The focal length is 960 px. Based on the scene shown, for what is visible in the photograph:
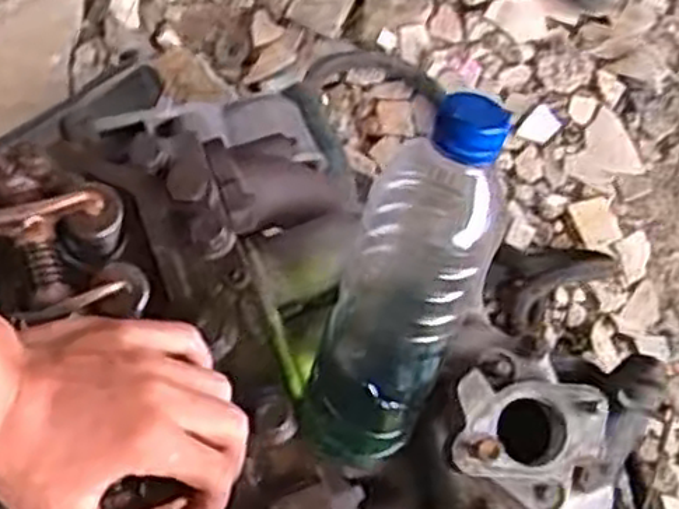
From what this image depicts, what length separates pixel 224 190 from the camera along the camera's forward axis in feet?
1.842

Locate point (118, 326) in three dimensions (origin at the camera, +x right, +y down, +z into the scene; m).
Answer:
(-0.106, 0.035, 0.461)

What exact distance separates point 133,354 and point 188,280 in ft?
0.350

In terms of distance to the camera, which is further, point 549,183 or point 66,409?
point 549,183

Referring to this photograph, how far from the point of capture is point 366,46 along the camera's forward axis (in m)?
1.245

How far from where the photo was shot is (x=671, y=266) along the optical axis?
117.9 centimetres

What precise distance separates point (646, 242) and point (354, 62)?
0.427 metres

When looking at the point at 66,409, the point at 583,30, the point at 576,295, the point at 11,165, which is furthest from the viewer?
the point at 583,30

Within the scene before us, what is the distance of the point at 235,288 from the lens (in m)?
0.551

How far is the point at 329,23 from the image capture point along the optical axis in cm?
125.1

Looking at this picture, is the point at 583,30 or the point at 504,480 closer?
the point at 504,480

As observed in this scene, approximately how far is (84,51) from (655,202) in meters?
0.755

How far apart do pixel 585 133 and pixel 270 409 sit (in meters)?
0.835

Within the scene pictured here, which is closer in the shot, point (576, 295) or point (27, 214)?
point (27, 214)

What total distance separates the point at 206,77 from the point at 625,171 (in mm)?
545

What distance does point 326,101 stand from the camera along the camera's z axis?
121.8 cm

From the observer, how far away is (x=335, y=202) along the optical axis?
61.4 cm

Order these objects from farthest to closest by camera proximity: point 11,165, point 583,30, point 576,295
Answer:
point 583,30 → point 576,295 → point 11,165

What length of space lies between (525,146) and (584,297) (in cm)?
20.5

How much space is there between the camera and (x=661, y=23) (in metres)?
1.279

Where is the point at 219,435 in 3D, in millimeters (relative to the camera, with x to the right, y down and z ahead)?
(-57, 86, 455)

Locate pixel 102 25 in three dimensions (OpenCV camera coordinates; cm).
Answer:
(-30.6, -29.6, 124.6)

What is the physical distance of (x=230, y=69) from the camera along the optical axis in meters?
1.262
